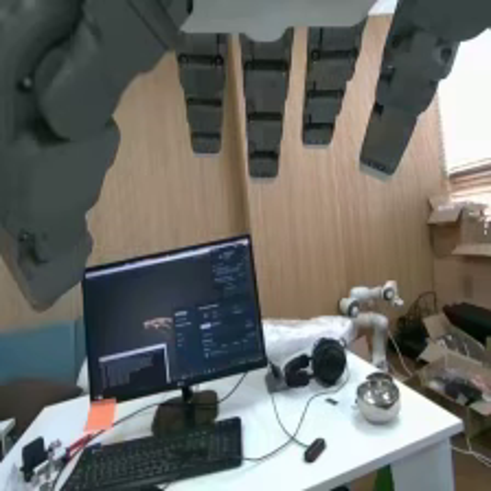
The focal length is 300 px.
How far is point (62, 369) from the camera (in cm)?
215.3
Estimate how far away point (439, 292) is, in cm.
304.2
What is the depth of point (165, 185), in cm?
254.8
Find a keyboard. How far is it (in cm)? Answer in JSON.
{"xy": [154, 454], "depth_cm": 76.6}
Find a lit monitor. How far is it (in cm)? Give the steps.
Location: (176, 323)
Opposite edges: (86, 332), (260, 309)
Span in pixels = √((260 - 86)² + (332 - 309)²) = 176 px
Real span ≈ 53.3 cm
Depth = focal length · real span / span in pixels = 300 · 53.3 / 176 = 90.9 cm
